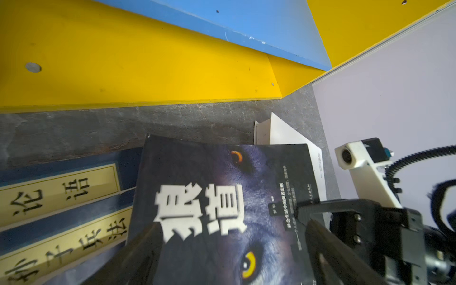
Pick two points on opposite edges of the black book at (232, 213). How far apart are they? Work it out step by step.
Physical span ≈ 17.1 cm
Edge pixels: (133, 208), (294, 217)
Apparent span = √((294 − 133)² + (217 − 208)²) = 161 px
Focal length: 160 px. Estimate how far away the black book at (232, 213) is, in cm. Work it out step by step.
Distance from the camera = focal length × physical span / apparent span = 160 × 17.1 / 161 = 17.0 cm
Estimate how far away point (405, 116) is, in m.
0.531
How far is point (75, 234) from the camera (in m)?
0.125
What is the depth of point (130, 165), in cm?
16.7
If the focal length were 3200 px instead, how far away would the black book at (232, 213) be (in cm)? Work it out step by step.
Distance from the camera = focal length × physical span / apparent span = 3200 × 17.1 / 161 = 339.9 cm
